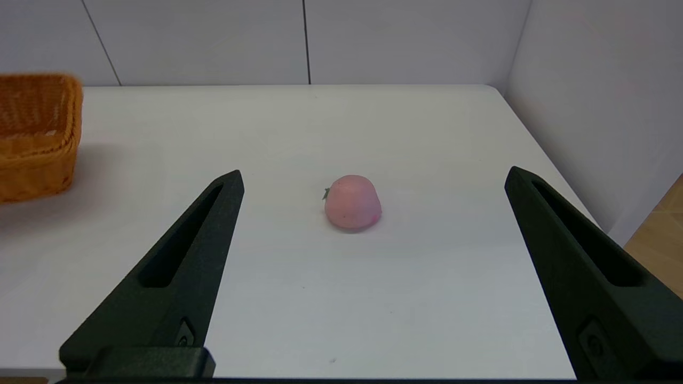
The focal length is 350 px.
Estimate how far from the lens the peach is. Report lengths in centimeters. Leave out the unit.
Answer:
35.1
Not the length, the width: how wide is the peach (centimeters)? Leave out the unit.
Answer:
5.8
